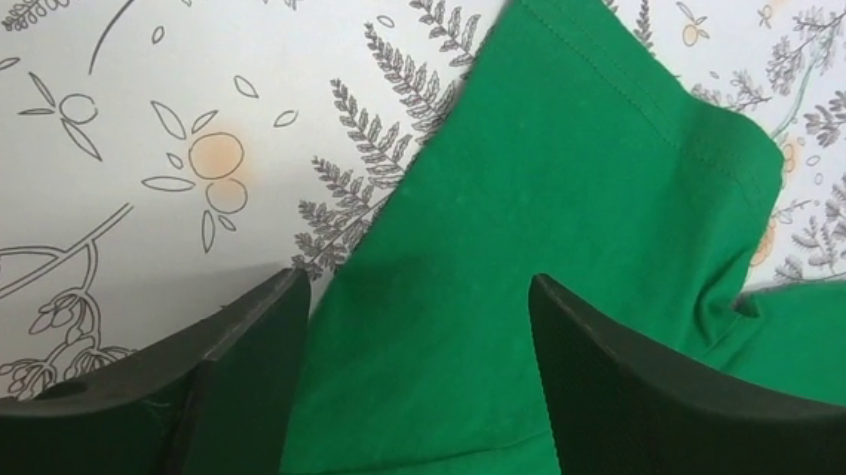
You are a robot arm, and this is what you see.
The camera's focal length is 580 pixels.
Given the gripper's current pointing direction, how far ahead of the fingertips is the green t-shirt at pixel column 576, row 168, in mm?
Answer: 52 millimeters
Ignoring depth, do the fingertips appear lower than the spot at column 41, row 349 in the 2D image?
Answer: no
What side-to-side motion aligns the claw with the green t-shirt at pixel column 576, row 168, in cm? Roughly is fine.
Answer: 5 centimeters to the right
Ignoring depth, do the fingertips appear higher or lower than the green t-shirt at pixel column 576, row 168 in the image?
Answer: lower
